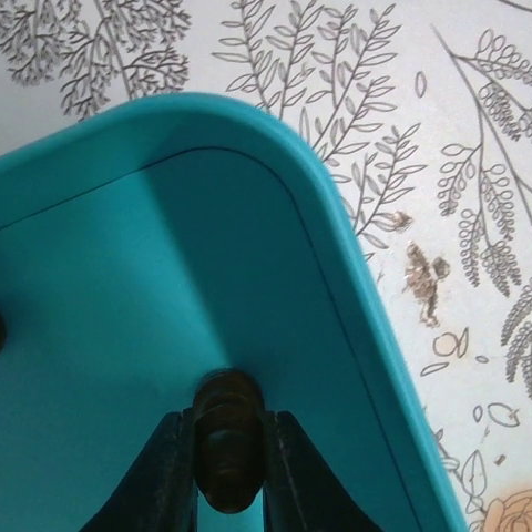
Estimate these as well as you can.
In the photo, the teal tray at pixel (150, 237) is found to the left of the gripper.
In the tool frame, the up-or-down offset from the tool line to the teal tray is 2.8 cm up.
The teal tray appears at a camera distance of 11.6 cm.
